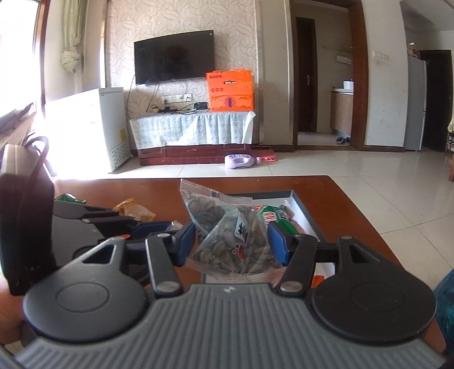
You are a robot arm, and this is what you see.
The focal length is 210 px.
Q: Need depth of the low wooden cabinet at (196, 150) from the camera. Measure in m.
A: about 2.069 m
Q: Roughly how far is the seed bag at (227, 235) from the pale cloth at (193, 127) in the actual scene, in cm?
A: about 193.7 cm
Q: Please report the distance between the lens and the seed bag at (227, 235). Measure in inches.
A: about 4.8 in
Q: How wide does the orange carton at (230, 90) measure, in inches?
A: about 16.7 in
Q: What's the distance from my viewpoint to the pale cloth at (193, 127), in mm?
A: about 1960 mm
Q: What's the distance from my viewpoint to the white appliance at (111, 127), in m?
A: about 1.921 m
